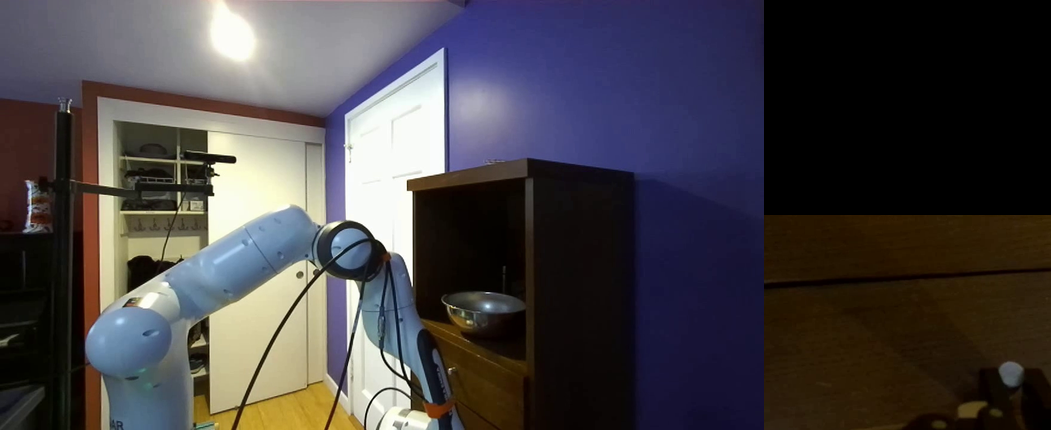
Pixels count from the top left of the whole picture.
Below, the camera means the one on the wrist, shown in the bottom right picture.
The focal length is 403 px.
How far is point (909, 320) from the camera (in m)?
0.19
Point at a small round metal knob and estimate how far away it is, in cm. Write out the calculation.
Position in the image: (1012, 372)
Opposite edges: (1006, 361), (1019, 386)
Apparent size = sqrt((1019 - 1006)**2 + (386 - 361)**2) = 28 px
Actual size ~ 1.2 cm
Depth = focal length * actual size / apparent size = 403 * 1.2 / 28 = 17.3 cm
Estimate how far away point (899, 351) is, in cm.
17.9
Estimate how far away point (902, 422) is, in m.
0.17
